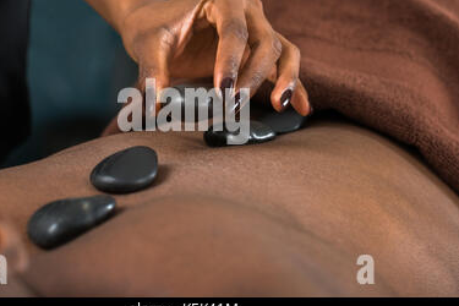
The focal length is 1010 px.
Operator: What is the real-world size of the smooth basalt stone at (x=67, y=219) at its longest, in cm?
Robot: Around 7.0 cm.
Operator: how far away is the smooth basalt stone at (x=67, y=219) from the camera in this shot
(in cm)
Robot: Around 76.8 cm.
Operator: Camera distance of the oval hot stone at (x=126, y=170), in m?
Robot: Around 0.846 m.
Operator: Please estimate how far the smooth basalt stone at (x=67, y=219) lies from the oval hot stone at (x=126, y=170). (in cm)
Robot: Around 9.5 cm.
